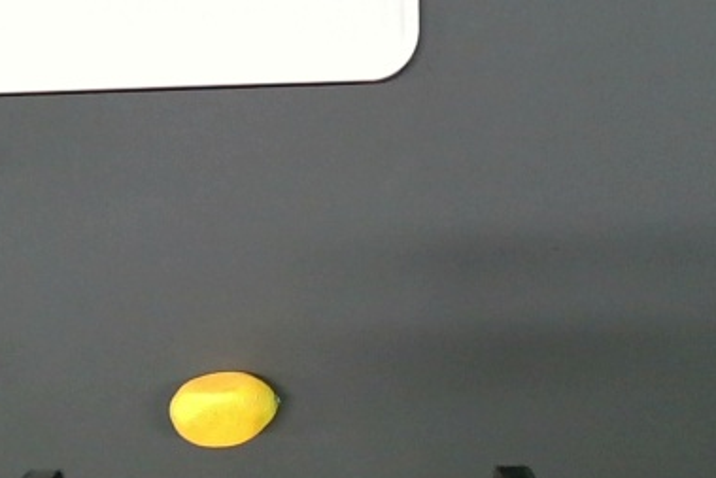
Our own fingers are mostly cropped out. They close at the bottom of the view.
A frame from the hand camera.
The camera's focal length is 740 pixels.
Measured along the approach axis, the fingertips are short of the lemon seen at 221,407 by 0.380 meters.
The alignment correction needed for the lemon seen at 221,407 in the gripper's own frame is 0.067 meters left and 0.143 meters down.
